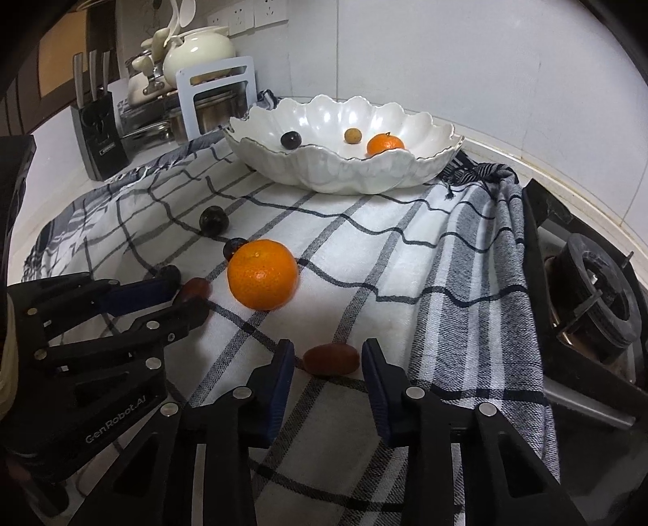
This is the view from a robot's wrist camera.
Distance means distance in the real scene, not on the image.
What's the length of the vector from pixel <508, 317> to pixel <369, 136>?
Roughly 33.3 cm.
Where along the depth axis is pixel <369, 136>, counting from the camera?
Somewhere near 34.0 cm.
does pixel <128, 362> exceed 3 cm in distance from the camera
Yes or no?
Yes
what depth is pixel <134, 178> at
I'd estimate 31.3 cm.
